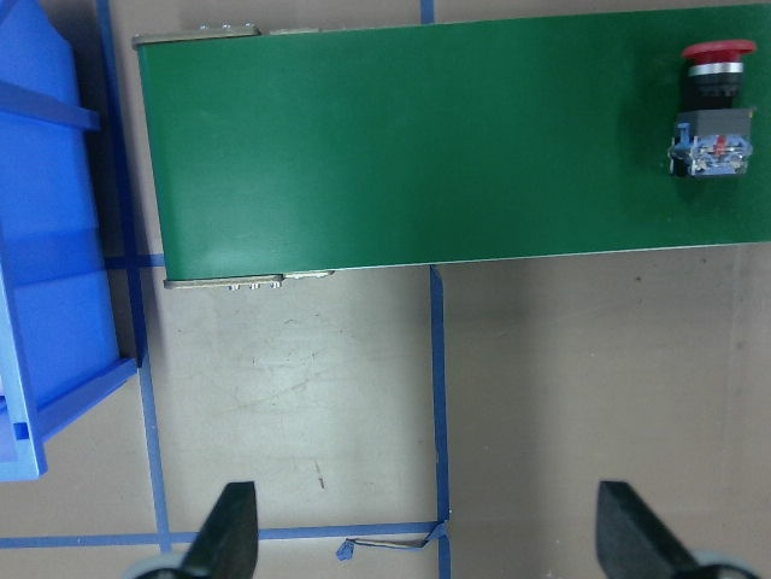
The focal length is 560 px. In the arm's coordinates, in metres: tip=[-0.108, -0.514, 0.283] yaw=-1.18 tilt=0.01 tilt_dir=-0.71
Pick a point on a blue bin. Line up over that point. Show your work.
Blue bin: at (60, 361)
Where the gripper would land: (405, 323)
Offset right in the image ~ -0.229 m
Offset up in the image ~ -0.006 m
Image right, in the arm's axes = (cos(yaw), sin(yaw)) = (cos(-1.18), sin(-1.18)) = (0.381, -0.925)
Image up, in the arm's axes = (-sin(yaw), cos(yaw)) = (0.925, 0.381)
Move = offset right * image right + offset up * image up = -0.229 * (0.381, -0.925) + (-0.006) * (0.925, 0.381) = (-0.093, 0.210) m
New position = tip + move = (-0.108, -0.514) + (-0.093, 0.210) = (-0.201, -0.304) m
Distance to move = sqrt((-0.093)**2 + 0.210**2) = 0.230 m
Lined up before the move (within 0.02 m)? 0.230 >= 0.02, so no
